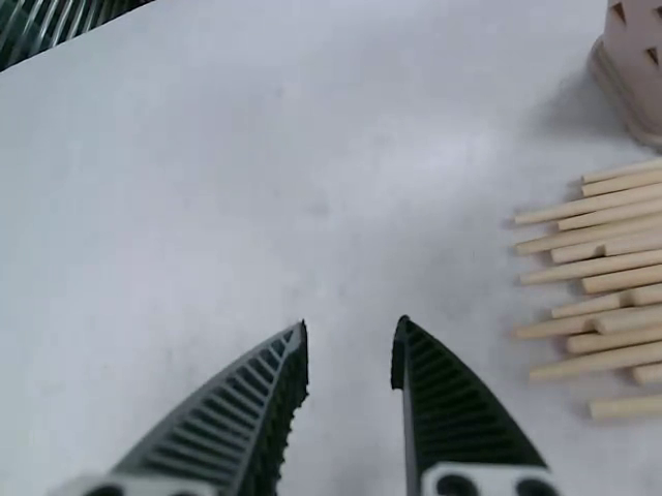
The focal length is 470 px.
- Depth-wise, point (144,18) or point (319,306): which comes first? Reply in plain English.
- Point (319,306), by the look of it.
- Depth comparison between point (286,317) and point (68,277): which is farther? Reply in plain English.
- I'd go with point (68,277).
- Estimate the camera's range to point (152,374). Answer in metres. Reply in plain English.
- Maybe 0.206 meters.
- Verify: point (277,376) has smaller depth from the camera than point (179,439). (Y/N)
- N
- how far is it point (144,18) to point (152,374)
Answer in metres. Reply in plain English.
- Around 0.302 meters.
